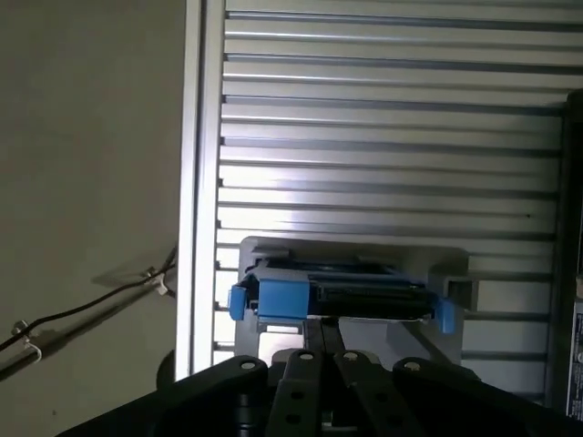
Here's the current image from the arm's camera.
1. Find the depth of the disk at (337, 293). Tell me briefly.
Depth: 19.4 cm.
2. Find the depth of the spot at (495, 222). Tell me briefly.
Depth: 34.3 cm.
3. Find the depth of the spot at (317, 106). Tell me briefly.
Depth: 34.2 cm.
